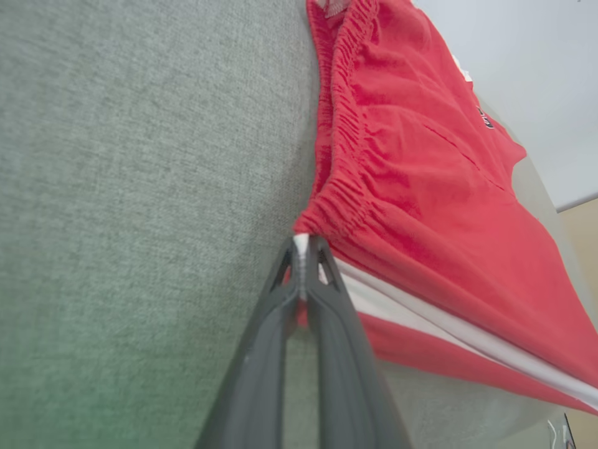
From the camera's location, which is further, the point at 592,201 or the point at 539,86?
the point at 592,201

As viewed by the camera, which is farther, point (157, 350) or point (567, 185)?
point (567, 185)

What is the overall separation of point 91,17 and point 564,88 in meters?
0.969

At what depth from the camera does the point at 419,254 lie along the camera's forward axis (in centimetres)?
15.6

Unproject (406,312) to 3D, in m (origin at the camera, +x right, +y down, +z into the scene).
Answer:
(0.052, 0.043, 0.145)

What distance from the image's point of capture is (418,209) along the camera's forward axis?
17.2cm

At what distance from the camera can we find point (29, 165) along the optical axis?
85 mm

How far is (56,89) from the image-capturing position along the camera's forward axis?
0.093 meters

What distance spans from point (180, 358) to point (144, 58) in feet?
0.356

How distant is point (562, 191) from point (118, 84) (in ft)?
4.543

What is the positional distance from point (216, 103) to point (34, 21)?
62mm

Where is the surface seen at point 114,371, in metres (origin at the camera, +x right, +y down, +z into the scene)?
(-0.054, 0.043, 0.085)

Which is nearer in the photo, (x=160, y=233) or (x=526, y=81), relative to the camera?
(x=160, y=233)

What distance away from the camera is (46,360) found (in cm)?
7.7

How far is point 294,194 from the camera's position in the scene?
0.137 metres

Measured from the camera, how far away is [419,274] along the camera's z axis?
0.480ft

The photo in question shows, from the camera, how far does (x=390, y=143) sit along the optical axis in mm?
169

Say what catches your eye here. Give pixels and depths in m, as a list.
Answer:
- garment (422, 187): 0.172 m
